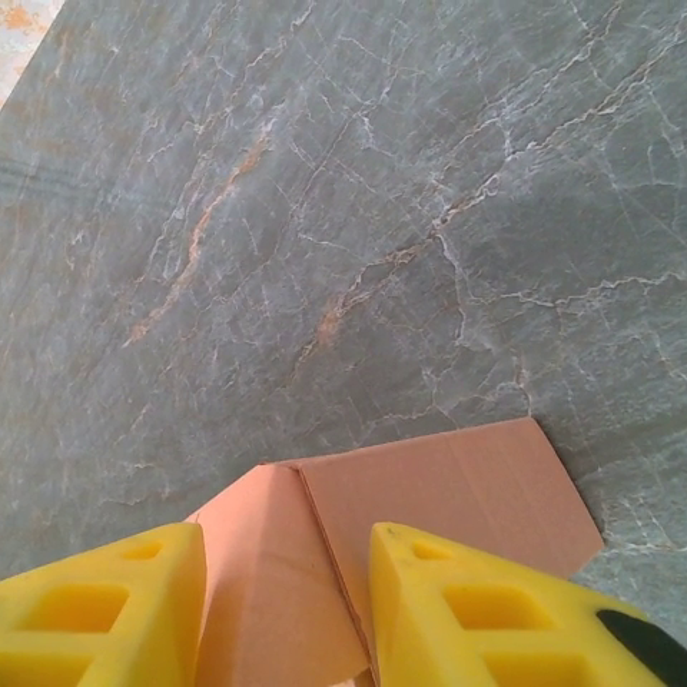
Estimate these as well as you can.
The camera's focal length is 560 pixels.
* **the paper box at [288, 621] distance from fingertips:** 11 mm
